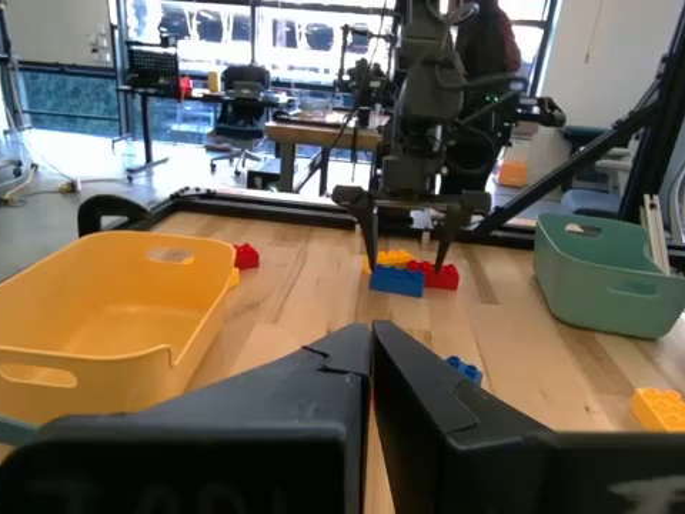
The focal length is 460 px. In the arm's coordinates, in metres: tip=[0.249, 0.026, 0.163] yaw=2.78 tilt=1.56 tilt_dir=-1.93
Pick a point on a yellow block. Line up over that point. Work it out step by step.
Yellow block: pixel (665, 414)
Going straight down, the gripper lands: below the image
Gap right in the image ≈ 0.261 m
Gap up in the image ≈ 0.190 m
Image right, in the arm's axes = (cos(yaw), sin(yaw)) = (cos(2.78), sin(2.78)) = (-0.935, 0.354)
Image up, in the arm's axes = (-sin(yaw), cos(yaw)) = (-0.354, -0.935)
Move = gap right × image right + gap up × image up = 0.261 × (-0.935, 0.354) + 0.190 × (-0.354, -0.935) = (-0.311, -0.085) m
New position = tip + move = (0.249, 0.026) + (-0.311, -0.085) = (-0.062, -0.059) m
Distance to move = √((-0.311)² + (-0.085)²) = 0.322 m
Lined up already (within 0.02 m)? 0.322 ≥ 0.02, so no
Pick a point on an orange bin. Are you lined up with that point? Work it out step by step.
Orange bin: pixel (82, 340)
Going straight down, the gripper lands: below the image
Gap right in the image ≈ -0.211 m
Gap up in the image ≈ 0.257 m
Image right, in the arm's axes = (cos(yaw), sin(yaw)) = (cos(2.78), sin(2.78)) = (-0.935, 0.354)
Image up, in the arm's axes = (-sin(yaw), cos(yaw)) = (-0.354, -0.935)
Move = gap right × image right + gap up × image up = -0.211 × (-0.935, 0.354) + 0.257 × (-0.354, -0.935) = (0.106, -0.315) m
New position = tip + move = (0.249, 0.026) + (0.106, -0.315) = (0.355, -0.289) m
Distance to move = √(0.106² + (-0.315)²) = 0.332 m
Lined up (within 0.02 m)? 0.332 ≥ 0.02, so no
